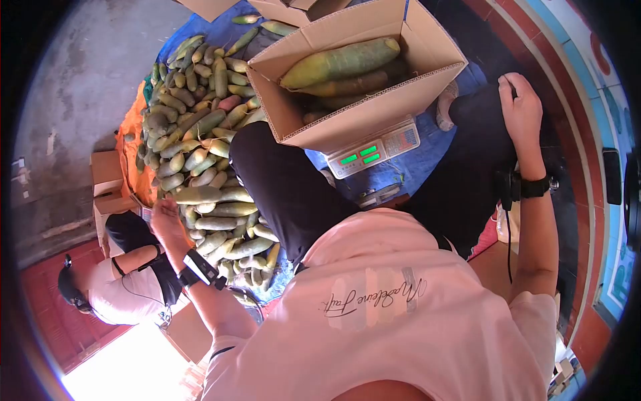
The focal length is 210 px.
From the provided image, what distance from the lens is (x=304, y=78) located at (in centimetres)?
36.9

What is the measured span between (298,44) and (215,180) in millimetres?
612

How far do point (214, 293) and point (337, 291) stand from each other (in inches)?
9.72

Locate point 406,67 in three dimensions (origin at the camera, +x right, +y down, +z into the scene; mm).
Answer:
(213, -347, 430)

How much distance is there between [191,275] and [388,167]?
667 millimetres

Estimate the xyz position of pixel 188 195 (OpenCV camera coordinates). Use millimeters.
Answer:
(-359, -12, 452)

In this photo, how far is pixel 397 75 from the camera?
43.8 cm

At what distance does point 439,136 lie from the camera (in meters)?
0.652

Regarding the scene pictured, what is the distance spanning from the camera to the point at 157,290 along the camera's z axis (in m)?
0.699

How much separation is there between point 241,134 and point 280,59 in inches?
7.26

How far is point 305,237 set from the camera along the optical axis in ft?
1.394

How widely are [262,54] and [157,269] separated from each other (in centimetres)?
102.4

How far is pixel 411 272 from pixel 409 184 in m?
0.556

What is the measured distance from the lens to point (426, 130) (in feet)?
2.174

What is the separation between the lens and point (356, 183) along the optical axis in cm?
74.5

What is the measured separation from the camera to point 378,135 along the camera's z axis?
617mm

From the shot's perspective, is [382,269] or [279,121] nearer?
[382,269]

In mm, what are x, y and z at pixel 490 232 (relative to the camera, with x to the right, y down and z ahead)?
(723, 144, 680)

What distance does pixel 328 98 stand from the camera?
1.525ft
